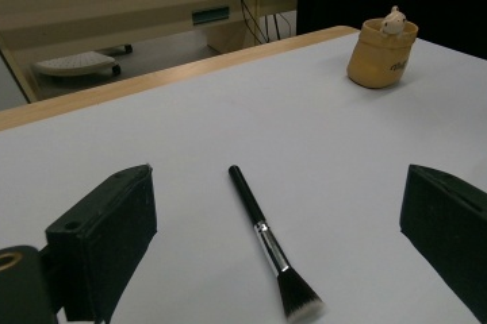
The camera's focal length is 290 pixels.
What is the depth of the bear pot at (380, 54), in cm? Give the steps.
True size ~ 7.5 cm
Edges: (359, 38), (409, 57)
Apparent size = sqrt((409 - 359)**2 + (57 - 38)**2) = 53 px
Distance = focal length * true size / apparent size = 290 * 7.5 / 53 = 41.0 cm
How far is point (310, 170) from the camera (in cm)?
29.7
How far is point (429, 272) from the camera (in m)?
0.22
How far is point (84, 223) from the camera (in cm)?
6.3
